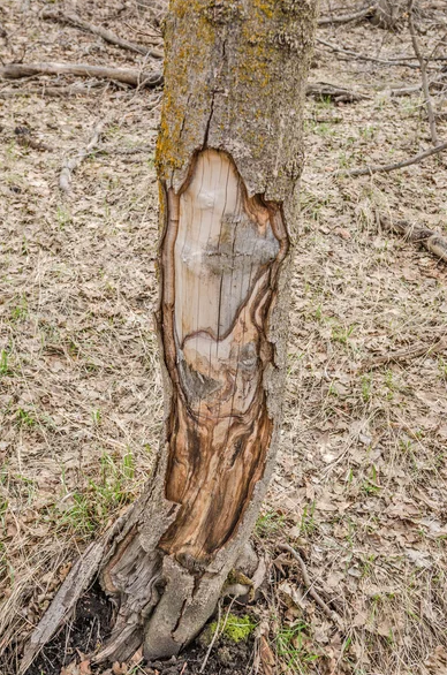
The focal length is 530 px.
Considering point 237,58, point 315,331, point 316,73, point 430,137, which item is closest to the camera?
point 237,58

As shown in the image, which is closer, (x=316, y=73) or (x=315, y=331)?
(x=315, y=331)

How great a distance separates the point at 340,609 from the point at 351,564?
0.24 meters

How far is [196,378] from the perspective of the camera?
1.53 metres

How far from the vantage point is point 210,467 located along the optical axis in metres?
1.70

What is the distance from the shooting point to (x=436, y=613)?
2.49 metres

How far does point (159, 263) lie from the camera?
1.44 m

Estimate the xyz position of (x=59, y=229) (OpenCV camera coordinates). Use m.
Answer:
(-1.36, -0.89, 4.41)

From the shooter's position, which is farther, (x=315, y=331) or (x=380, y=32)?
(x=380, y=32)

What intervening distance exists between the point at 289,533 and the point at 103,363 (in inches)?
64.1

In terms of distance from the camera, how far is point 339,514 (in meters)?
2.81

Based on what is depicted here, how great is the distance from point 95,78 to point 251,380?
634 centimetres

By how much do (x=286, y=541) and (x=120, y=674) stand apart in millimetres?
917

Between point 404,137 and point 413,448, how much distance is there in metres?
3.93

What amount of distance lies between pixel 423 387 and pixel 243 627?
77.5 inches

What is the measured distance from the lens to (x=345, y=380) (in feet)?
11.5

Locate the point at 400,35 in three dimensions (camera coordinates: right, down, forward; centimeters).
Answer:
(278, -475, 838)

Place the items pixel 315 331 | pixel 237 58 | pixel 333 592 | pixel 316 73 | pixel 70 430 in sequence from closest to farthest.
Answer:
pixel 237 58 < pixel 333 592 < pixel 70 430 < pixel 315 331 < pixel 316 73

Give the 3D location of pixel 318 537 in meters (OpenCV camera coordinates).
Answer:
(0.48, 1.00, 2.68)

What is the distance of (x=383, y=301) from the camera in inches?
161

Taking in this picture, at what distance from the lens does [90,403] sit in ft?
10.6

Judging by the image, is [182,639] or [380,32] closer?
[182,639]

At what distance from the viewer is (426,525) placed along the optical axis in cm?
280
